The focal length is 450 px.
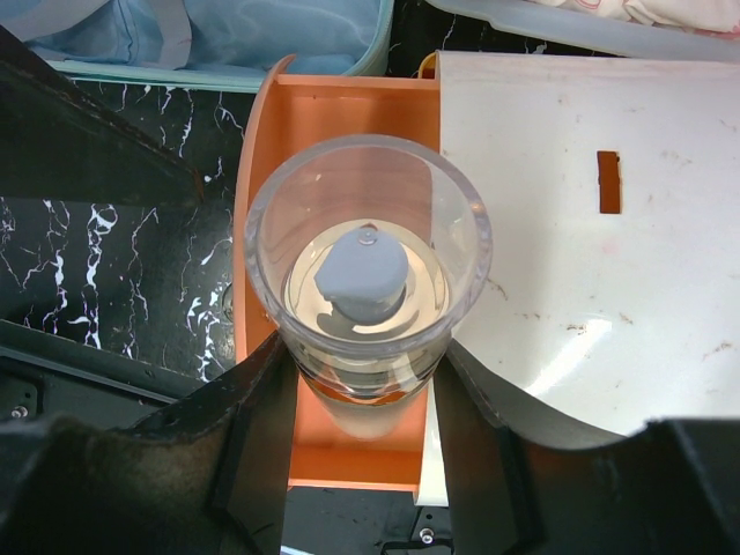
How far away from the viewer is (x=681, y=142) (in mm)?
151

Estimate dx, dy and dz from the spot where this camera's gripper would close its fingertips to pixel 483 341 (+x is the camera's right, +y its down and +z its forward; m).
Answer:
(0.038, 0.000, 0.000)

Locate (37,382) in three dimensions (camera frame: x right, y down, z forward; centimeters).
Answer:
(-35.1, 10.4, 46.6)

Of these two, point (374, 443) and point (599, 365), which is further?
point (374, 443)

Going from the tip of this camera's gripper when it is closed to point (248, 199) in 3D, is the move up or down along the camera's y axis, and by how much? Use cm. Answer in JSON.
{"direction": "up", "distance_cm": 4.8}

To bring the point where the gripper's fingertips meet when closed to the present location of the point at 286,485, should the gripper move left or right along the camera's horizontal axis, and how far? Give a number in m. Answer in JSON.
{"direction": "left", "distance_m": 0.020}

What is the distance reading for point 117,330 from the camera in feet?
1.470

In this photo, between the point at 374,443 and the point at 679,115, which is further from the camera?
the point at 374,443

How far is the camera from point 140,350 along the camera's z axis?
0.451 m

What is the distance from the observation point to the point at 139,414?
1.529ft

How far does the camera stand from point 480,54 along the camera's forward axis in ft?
0.631

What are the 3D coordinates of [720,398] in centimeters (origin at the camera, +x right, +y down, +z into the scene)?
(11.7, 3.9, 15.1)

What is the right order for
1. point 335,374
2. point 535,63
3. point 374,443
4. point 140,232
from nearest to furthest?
1. point 335,374
2. point 535,63
3. point 374,443
4. point 140,232

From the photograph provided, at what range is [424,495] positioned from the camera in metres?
0.182

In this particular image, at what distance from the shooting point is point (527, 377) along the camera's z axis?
152 mm

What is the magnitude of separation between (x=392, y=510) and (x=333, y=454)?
0.278 m

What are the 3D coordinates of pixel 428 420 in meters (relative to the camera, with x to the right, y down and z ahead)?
(0.019, 0.049, 0.162)

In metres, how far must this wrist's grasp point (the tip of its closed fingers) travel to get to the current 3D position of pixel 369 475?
0.104

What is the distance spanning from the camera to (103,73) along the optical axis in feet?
0.888

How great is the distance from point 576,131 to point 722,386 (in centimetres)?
9.9

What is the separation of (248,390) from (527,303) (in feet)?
0.309

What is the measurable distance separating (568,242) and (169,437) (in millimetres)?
128

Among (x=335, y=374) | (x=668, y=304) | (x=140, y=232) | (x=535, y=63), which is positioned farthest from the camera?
(x=140, y=232)

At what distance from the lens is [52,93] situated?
104 mm

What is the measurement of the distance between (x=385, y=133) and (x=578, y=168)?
0.271 ft

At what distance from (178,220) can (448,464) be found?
0.371 m

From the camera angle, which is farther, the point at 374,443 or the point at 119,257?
the point at 119,257
